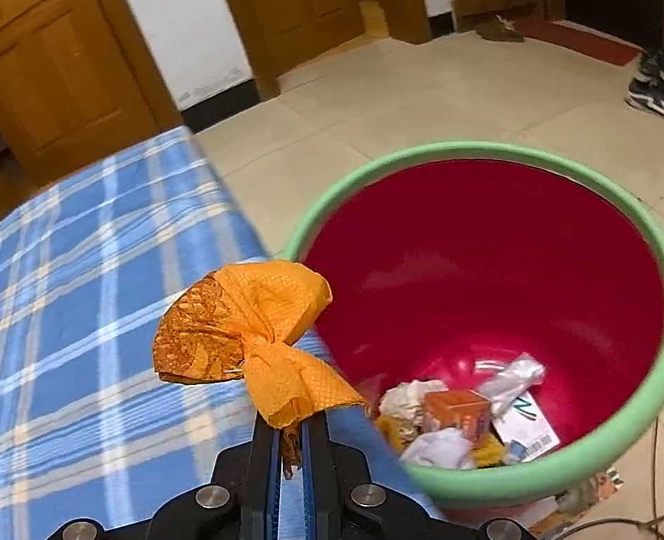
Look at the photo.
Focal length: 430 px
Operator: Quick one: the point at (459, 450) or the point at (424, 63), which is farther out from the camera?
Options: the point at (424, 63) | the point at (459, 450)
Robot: the point at (424, 63)
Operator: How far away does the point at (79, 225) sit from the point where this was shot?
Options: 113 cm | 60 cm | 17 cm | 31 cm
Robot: 31 cm
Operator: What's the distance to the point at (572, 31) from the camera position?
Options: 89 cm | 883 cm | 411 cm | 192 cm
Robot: 192 cm
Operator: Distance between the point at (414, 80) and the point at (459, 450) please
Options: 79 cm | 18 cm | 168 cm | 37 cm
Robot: 168 cm
